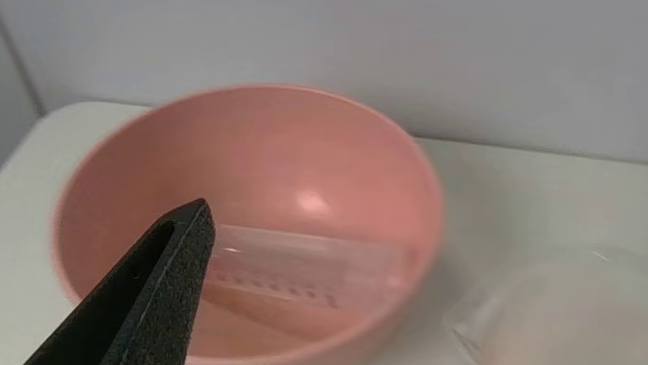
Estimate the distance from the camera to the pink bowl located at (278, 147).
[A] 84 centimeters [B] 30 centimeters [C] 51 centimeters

[B]

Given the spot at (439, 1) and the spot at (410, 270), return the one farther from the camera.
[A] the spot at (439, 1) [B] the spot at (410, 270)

[A]

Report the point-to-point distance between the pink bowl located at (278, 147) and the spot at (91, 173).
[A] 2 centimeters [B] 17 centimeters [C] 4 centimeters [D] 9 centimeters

[D]

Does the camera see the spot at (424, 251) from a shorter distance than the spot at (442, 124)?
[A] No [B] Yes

[B]

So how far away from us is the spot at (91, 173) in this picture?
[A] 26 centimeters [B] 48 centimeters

[A]

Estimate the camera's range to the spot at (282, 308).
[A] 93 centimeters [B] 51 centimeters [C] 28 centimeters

[C]

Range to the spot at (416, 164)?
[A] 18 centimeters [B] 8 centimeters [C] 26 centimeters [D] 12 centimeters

[C]

